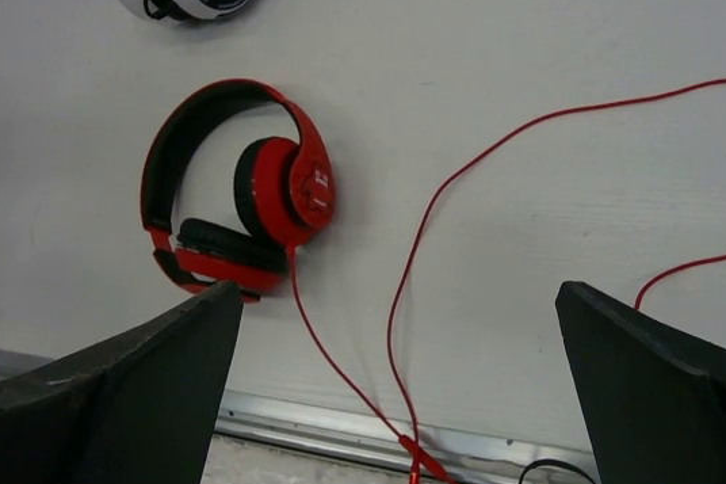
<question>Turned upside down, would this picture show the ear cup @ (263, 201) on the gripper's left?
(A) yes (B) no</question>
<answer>(B) no</answer>
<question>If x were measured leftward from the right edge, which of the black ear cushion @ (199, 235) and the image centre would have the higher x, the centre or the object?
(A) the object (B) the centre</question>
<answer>(A) the object</answer>
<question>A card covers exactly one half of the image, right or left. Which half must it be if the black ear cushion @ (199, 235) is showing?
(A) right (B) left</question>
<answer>(A) right</answer>
